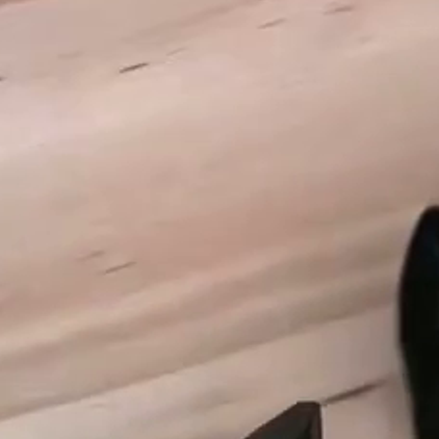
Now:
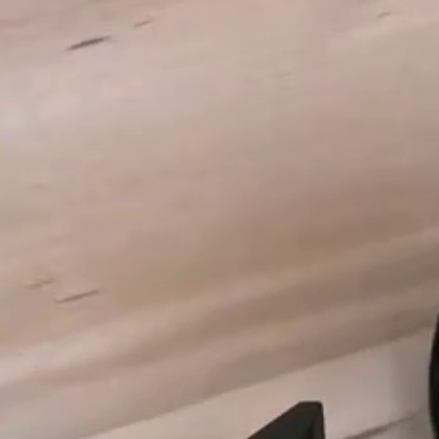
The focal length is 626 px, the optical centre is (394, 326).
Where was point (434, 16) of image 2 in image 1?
[409, 37]
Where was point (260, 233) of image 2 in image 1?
[268, 215]
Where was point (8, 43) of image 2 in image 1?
[74, 67]
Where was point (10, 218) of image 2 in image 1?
[68, 203]
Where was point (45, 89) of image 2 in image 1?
[100, 102]
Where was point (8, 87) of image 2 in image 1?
[72, 101]
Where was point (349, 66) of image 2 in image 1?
[341, 78]
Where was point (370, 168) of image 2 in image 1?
[359, 160]
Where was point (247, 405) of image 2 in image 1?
[256, 362]
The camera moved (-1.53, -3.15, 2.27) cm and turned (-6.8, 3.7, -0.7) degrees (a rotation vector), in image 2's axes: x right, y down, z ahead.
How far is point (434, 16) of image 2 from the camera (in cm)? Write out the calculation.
In image 1: (409, 37)
Lens distortion: small
Corrected for the turn = (409, 37) rotated by (6.8, -3.7, 0.7) degrees = (372, -59)
Parallax in y = -59 - 16 = -75 px
Pixels from centre = -59 - 326 = -385 px
Depth = (focal length * move down - pixels from centre * move ahead) / parallax = (626 * (-3.15) - (-385) * 2.27) / (-75) = (-1971.9 - (-873.95)) / (-75) = -1097.95 / (-75) = 14.6 cm
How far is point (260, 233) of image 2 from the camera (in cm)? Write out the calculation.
In image 1: (268, 215)
Lens distortion: small
Corrected for the turn = (268, 215) rotated by (6.8, -3.7, 0.7) degrees = (223, 132)
Parallax in y = 132 - 233 = -101 px
Pixels from centre = 132 - 326 = -194 px
Depth = (focal length * move down - pixels from centre * move ahead) / parallax = (626 * (-3.15) - (-194) * 2.27) / (-101) = (-1971.9 - (-440.38)) / (-101) = -1531.52 / (-101) = 15.2 cm
